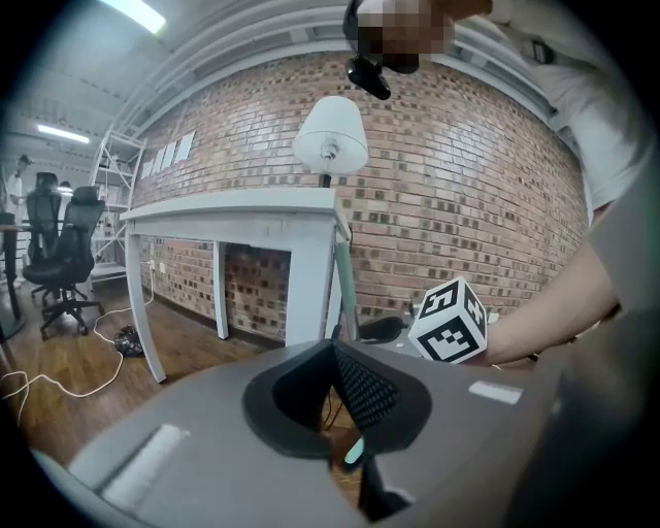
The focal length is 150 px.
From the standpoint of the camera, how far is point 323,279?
0.192 meters

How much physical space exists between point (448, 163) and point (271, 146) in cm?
103.5

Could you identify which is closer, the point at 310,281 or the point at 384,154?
the point at 310,281

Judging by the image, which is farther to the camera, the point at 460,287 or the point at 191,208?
the point at 191,208

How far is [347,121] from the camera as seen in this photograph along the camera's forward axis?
0.972ft

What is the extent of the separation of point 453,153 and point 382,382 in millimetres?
1142

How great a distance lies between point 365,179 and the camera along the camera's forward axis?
0.734 metres

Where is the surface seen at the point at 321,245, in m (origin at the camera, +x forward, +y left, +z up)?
(0.188, 0.010, 0.021)

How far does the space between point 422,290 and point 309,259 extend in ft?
2.517

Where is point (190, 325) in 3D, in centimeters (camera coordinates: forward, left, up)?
(91.3, 106.9, -48.1)

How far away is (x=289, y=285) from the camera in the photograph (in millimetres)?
200

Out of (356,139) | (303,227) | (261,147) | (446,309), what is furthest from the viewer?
(261,147)

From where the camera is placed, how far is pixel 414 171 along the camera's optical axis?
27.29 inches

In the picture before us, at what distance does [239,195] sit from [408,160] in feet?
2.888

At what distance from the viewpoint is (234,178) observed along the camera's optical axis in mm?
837

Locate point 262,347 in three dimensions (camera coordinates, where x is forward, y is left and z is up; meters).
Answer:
(0.898, 0.434, -0.549)

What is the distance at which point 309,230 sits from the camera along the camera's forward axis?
0.190 metres

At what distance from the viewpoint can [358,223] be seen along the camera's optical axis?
760 mm

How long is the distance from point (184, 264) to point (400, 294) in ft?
5.027

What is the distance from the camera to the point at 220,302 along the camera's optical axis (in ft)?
2.785

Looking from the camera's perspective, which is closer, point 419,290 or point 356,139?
point 356,139

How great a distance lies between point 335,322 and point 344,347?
68.4cm

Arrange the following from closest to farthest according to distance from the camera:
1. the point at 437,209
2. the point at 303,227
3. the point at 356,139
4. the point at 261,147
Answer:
the point at 303,227 < the point at 356,139 < the point at 437,209 < the point at 261,147
